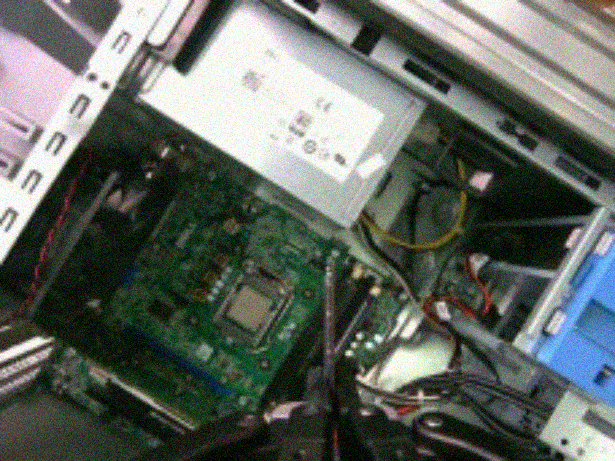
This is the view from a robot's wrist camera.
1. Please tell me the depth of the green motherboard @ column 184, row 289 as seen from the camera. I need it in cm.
34.2 cm.
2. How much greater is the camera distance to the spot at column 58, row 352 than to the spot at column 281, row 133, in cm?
14.1 cm.
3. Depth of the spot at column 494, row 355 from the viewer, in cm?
29.4 cm.
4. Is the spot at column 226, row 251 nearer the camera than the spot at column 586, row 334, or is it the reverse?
The spot at column 586, row 334.
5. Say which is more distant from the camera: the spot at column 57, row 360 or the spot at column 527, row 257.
The spot at column 57, row 360.
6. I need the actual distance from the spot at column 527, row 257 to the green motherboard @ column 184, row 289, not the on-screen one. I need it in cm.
27.3 cm.
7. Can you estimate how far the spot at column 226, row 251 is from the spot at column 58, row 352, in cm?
17.9 cm.
